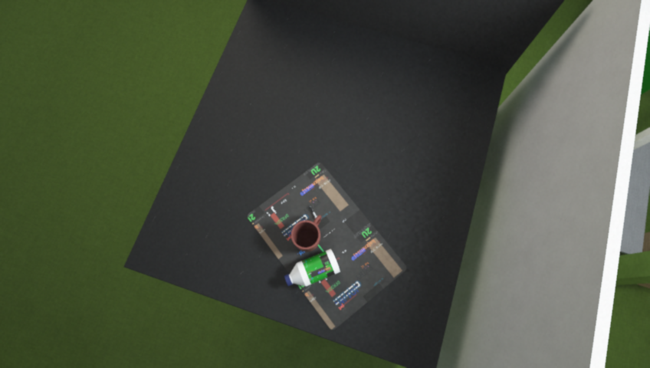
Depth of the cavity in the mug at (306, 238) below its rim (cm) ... 8.9 centimetres
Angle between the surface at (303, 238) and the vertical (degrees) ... 90°
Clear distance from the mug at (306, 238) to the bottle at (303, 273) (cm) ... 1.6 centimetres
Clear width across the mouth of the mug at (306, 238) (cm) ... 6.8 centimetres
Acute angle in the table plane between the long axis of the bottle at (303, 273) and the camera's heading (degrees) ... 68°
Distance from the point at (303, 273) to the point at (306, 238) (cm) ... 11.9 centimetres
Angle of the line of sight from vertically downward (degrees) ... 16°
